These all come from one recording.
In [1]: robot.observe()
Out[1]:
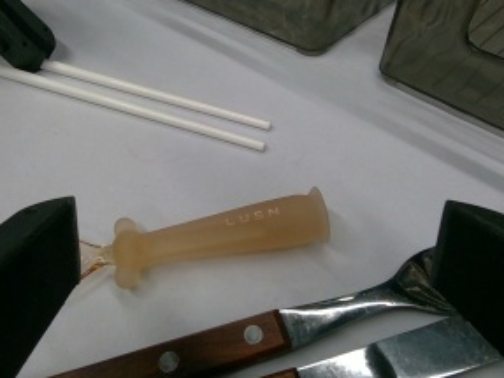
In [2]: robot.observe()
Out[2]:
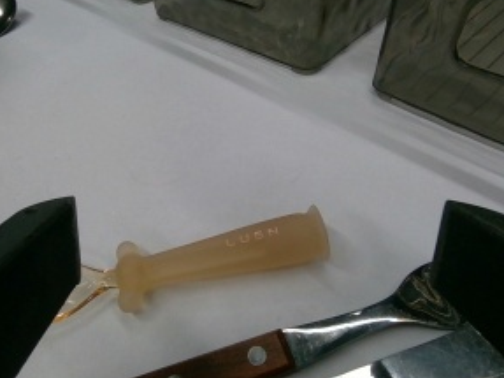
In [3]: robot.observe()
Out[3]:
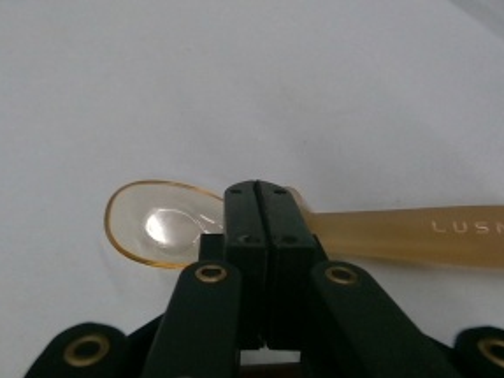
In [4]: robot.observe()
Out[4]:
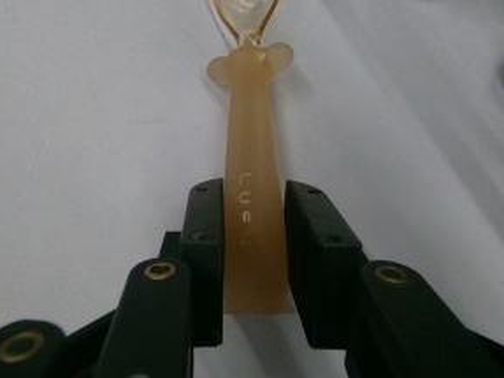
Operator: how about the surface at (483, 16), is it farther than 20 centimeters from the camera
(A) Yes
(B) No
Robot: B
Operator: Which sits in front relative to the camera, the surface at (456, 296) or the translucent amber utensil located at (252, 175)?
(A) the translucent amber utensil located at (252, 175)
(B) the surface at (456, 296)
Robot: A
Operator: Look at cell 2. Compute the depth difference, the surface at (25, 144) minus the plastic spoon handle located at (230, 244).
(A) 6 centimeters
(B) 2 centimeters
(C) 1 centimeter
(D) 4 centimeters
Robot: A
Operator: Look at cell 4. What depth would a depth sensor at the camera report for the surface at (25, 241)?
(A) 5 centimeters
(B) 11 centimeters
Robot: B
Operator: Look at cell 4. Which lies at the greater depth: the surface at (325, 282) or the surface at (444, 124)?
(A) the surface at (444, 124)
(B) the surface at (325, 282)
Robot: A
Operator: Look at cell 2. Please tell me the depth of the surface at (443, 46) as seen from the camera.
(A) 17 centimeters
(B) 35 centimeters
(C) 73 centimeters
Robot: A
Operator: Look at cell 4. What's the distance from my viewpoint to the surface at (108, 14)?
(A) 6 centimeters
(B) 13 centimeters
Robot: B
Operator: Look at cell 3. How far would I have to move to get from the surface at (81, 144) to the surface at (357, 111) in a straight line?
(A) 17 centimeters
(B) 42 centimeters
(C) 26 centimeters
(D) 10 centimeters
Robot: D
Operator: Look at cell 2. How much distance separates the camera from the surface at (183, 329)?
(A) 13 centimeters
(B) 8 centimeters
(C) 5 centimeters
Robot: A
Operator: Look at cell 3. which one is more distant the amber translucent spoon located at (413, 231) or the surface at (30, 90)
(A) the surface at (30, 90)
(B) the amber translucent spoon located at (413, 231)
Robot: A
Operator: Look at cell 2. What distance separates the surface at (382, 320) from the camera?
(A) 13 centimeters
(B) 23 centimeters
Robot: A
